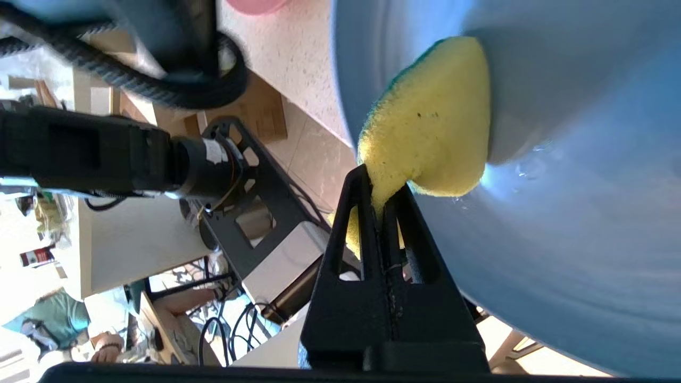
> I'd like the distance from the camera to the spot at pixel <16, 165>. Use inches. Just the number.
11.2
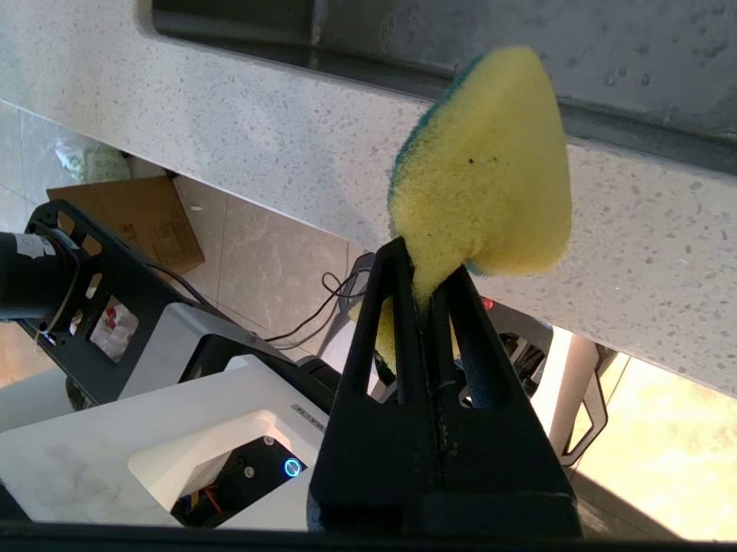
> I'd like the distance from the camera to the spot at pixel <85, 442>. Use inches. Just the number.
10.1
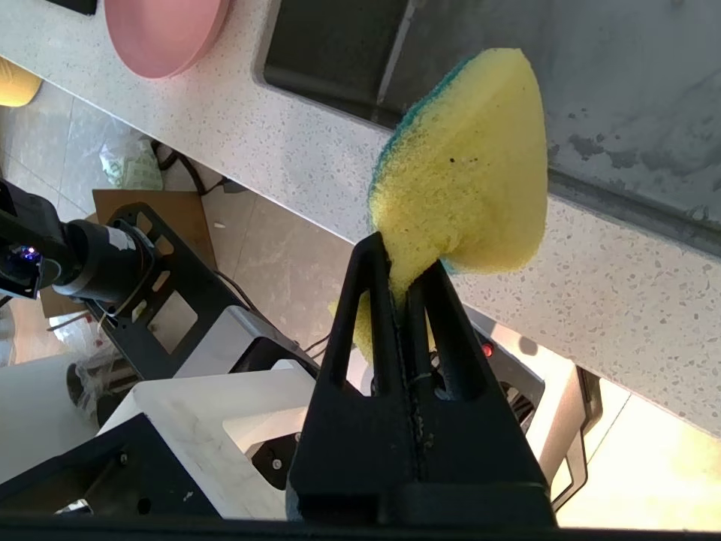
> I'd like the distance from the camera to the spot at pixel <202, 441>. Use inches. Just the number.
11.0
